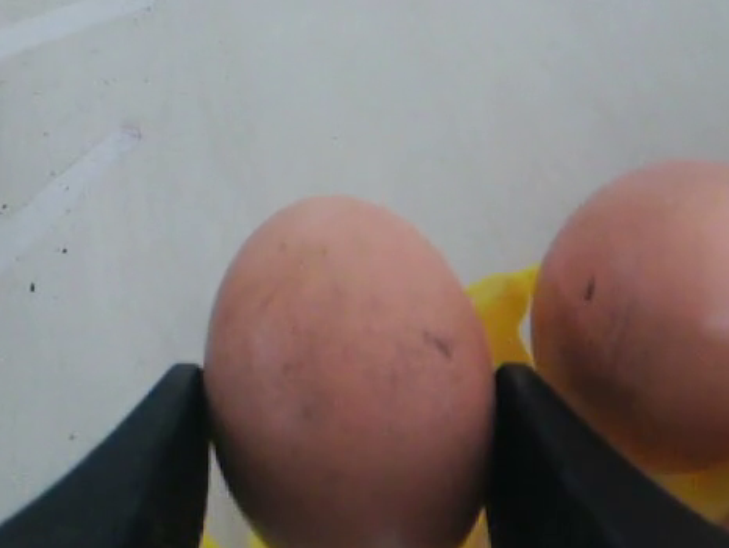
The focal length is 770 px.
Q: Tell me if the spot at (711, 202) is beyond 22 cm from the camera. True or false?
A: false
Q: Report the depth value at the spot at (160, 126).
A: 25.5 cm
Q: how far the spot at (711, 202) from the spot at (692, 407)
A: 3.2 cm
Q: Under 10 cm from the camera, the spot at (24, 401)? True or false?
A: false
